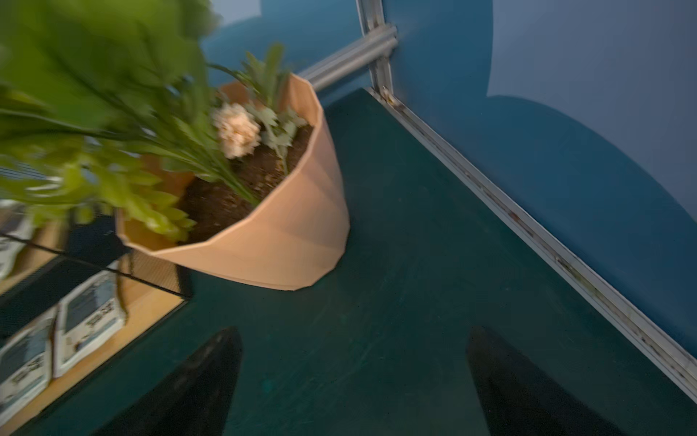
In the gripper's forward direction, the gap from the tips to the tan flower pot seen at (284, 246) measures 4.6 in.
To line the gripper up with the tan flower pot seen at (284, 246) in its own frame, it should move 2.3 in to the left and 1.4 in down.
